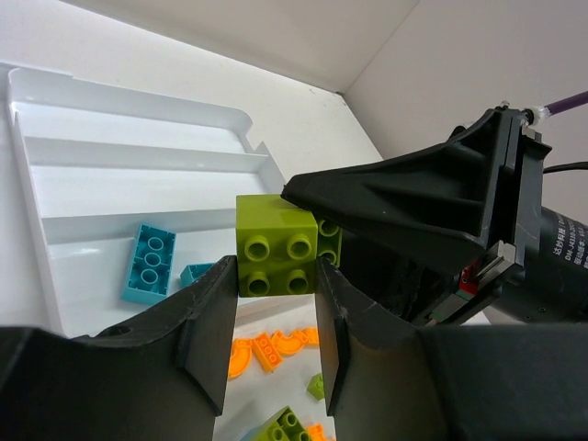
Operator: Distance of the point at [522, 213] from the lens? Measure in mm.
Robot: That's 151 mm.
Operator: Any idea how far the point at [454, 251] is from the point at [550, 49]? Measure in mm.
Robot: Best guess: 623 mm.
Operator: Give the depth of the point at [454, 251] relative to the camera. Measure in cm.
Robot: The point at [454, 251] sits about 13.7 cm away.
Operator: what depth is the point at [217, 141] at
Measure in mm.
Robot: It's roughly 470 mm from the lens.
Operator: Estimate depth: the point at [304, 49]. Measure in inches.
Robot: Around 28.4 in.
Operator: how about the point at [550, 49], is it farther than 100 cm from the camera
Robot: No
